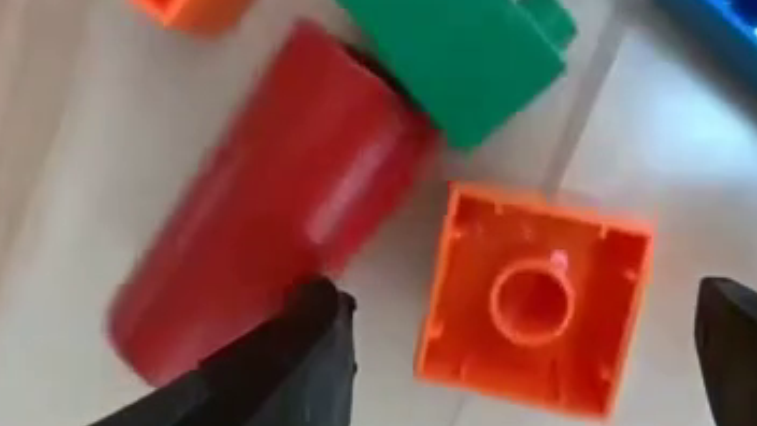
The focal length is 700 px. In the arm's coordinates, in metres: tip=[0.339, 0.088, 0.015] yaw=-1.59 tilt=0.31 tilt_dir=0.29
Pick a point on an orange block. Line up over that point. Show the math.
Orange block: pixel (540, 278)
Where the gripper would land: (528, 316)
Error right in the image ≈ 0.002 m
Error up in the image ≈ 0.006 m
Image right, in the arm's axes = (cos(yaw), sin(yaw)) = (cos(-1.59), sin(-1.59)) = (-0.019, -1.000)
Image up, in the arm's axes = (-sin(yaw), cos(yaw)) = (1.000, -0.019)
Move = error right · image right + error up · image up = 0.002 · (-0.019, -1.000) + 0.006 · (1.000, -0.019) = (0.006, -0.002) m
Target = tip + move = (0.339, 0.088) + (0.006, -0.002) = (0.345, 0.086) m
Distance to move = √(0.006² + (-0.002)²) = 0.006 m
Already lined up (within 0.02 m)? 0.006 < 0.02, so yes
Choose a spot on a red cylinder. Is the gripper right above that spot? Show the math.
Red cylinder: pixel (325, 149)
Where the gripper would land: (528, 316)
Error right in the image ≈ -0.029 m
Error up in the image ≈ 0.025 m
Image right, in the arm's axes = (cos(yaw), sin(yaw)) = (cos(-1.59), sin(-1.59)) = (-0.019, -1.000)
Image up, in the arm's axes = (-sin(yaw), cos(yaw)) = (1.000, -0.019)
Move = error right · image right + error up · image up = -0.029 · (-0.019, -1.000) + 0.025 · (1.000, -0.019) = (0.026, 0.029) m
Target = tip + move = (0.339, 0.088) + (0.026, 0.029) = (0.365, 0.117) m
Distance to move = √(0.026² + 0.029²) = 0.039 m
Lined up (within 0.02 m)? 0.039 ≥ 0.02, so no
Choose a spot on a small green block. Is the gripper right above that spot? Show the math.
Small green block: pixel (469, 46)
Where the gripper would land: (528, 316)
Error right in the image ≈ -0.008 m
Error up in the image ≈ 0.040 m
Image right, in the arm's axes = (cos(yaw), sin(yaw)) = (cos(-1.59), sin(-1.59)) = (-0.019, -1.000)
Image up, in the arm's axes = (-sin(yaw), cos(yaw)) = (1.000, -0.019)
Move = error right · image right + error up · image up = -0.008 · (-0.019, -1.000) + 0.040 · (1.000, -0.019) = (0.040, 0.007) m
Target = tip + move = (0.339, 0.088) + (0.040, 0.007) = (0.379, 0.095) m
Distance to move = √(0.040² + 0.007²) = 0.041 m
Lined up (within 0.02 m)? 0.041 ≥ 0.02, so no
